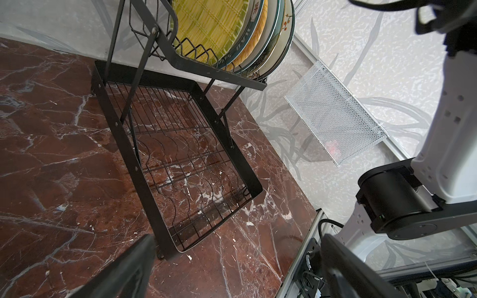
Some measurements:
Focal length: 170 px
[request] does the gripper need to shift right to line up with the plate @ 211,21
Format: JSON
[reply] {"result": false}
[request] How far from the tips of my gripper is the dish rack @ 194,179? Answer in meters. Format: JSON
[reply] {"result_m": 0.355}
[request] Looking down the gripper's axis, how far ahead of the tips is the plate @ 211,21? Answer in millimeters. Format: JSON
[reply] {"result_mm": 294}
